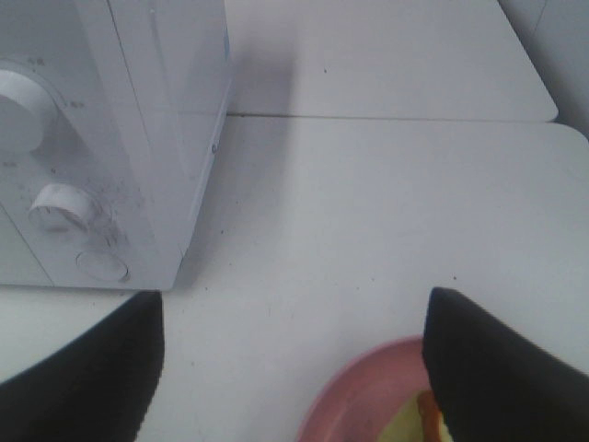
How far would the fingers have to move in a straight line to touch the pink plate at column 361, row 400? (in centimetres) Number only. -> 20.8
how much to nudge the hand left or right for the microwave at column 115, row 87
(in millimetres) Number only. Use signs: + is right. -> -91
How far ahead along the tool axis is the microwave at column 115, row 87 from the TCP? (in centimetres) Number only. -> 14.9
